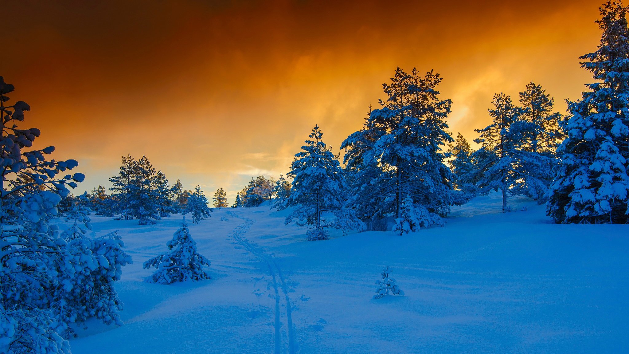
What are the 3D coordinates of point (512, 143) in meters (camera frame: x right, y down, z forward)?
(15.61, -2.60, 20.39)

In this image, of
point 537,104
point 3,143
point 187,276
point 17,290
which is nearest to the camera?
point 3,143

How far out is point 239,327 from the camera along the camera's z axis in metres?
4.66

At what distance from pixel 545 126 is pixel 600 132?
50.6ft

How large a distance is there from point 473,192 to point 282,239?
17653mm

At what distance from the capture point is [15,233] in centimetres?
302

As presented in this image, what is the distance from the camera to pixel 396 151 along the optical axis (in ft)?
50.3

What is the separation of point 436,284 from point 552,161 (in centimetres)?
1749

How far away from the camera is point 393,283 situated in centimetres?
630

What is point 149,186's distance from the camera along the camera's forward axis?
1256 inches

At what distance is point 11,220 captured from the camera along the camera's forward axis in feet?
10.2

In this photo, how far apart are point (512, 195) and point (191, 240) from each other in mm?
28445

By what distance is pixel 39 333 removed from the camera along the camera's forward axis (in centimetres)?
256

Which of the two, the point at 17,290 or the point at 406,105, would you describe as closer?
the point at 17,290

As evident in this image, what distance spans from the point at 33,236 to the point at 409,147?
1555cm

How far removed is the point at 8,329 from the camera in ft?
7.54

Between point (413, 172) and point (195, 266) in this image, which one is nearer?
point (195, 266)

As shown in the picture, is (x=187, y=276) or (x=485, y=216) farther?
(x=485, y=216)

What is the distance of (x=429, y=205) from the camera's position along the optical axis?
17.0m

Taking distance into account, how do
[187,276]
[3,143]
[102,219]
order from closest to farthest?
1. [3,143]
2. [187,276]
3. [102,219]

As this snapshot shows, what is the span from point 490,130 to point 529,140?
5.02 m

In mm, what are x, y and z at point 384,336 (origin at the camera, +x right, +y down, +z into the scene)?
(1124, 2578, 4184)

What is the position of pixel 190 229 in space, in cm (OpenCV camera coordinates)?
(-1200, 510, 2506)
